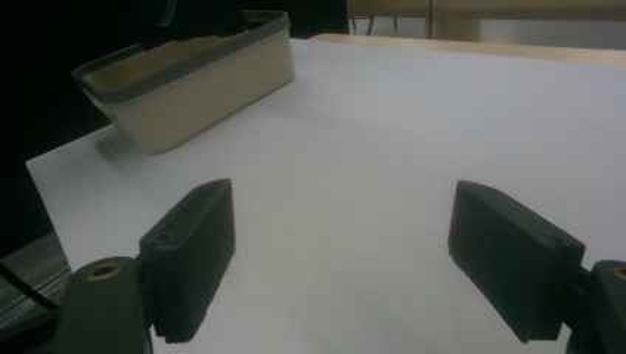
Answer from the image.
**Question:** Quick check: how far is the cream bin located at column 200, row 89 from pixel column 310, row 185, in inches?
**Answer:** 7.9 inches

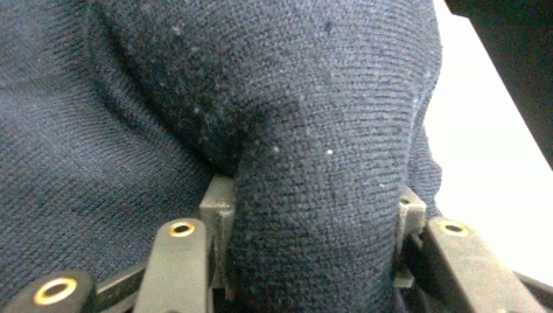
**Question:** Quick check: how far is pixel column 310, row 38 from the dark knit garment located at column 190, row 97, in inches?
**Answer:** 1.4 inches

